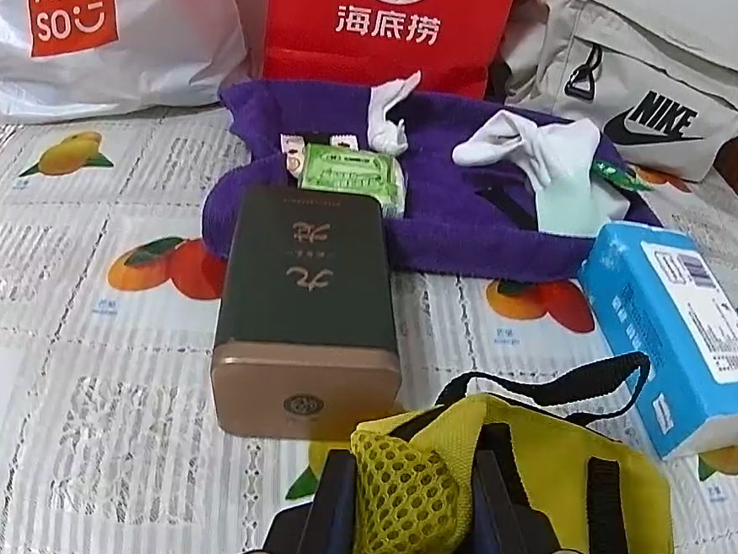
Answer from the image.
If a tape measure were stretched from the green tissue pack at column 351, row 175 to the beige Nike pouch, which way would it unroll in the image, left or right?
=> Right.
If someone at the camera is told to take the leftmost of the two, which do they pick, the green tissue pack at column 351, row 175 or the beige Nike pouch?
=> The green tissue pack.
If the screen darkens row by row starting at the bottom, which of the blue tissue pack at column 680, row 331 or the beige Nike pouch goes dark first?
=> The blue tissue pack.
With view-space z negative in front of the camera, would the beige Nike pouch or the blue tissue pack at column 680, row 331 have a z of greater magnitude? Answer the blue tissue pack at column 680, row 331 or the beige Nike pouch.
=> The beige Nike pouch.
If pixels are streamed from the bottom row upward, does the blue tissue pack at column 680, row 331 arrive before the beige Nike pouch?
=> Yes.
